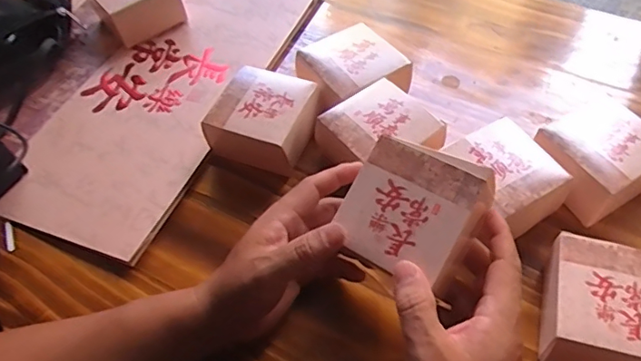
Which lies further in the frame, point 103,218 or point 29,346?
point 103,218

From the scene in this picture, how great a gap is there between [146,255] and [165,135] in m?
0.136

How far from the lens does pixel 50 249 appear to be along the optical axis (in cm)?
49.1

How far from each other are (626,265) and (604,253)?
17 mm

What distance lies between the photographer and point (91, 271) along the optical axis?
0.474 meters

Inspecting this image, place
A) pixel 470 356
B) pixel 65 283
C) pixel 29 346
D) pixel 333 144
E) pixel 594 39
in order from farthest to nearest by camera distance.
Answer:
pixel 594 39 → pixel 333 144 → pixel 65 283 → pixel 29 346 → pixel 470 356

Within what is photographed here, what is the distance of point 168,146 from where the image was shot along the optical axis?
0.539 metres

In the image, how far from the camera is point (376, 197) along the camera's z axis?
358mm

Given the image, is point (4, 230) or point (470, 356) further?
point (4, 230)

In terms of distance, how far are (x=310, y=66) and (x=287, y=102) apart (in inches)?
2.21

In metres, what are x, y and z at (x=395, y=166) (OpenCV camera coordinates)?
(0.052, -0.010, 0.358)

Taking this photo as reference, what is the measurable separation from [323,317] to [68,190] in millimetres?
290

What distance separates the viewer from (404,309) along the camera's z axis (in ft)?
1.008

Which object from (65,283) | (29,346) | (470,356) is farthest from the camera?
(65,283)

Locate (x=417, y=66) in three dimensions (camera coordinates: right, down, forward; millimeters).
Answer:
(111, -130, 582)

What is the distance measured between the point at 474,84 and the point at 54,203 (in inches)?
17.79

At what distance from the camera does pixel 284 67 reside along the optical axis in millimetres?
637

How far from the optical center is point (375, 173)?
36.3 cm

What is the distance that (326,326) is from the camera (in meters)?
0.422

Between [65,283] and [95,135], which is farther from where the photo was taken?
[95,135]

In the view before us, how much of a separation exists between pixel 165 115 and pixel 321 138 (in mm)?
183

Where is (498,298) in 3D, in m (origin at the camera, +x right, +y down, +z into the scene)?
(0.109, 0.073, 0.314)

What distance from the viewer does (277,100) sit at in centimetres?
50.2
